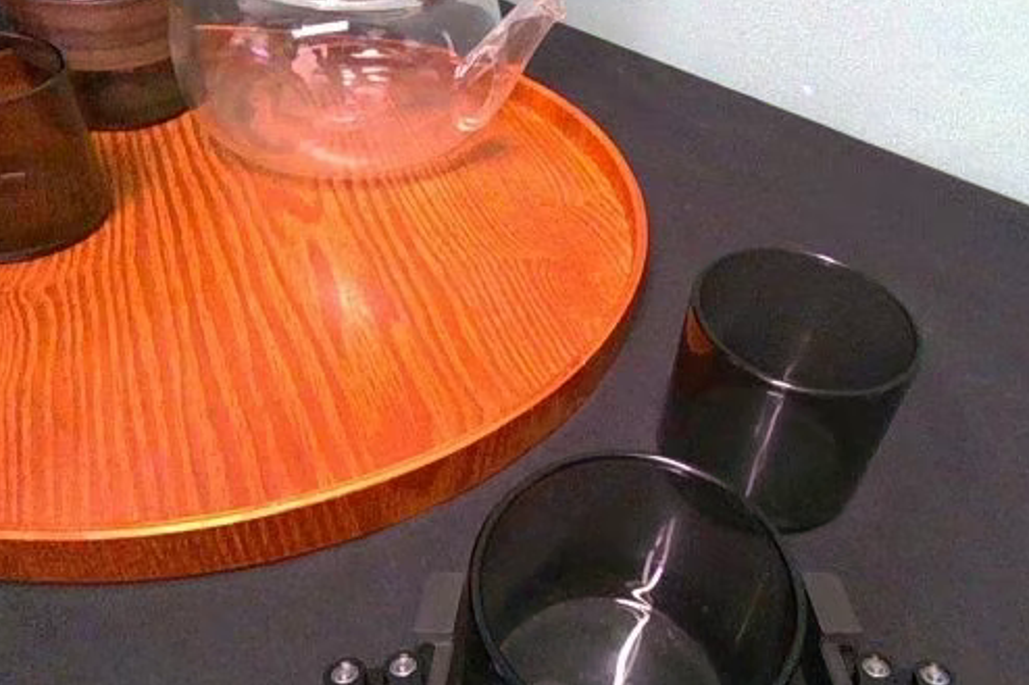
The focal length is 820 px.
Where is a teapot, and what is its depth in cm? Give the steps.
Pixel: (342, 48)
Opposite edges: (171, 9), (561, 9)
Size in the image = 561 − 171 = 390 px
Physical size ≈ 16.3 cm
Distance from the camera = focal length × physical size / size in the image = 820 × 16.3 / 390 = 34.3 cm
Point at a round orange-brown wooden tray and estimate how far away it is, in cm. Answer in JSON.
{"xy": [273, 365], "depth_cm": 26.9}
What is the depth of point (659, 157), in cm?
41.7
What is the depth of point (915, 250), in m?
0.374
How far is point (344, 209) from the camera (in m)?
0.343
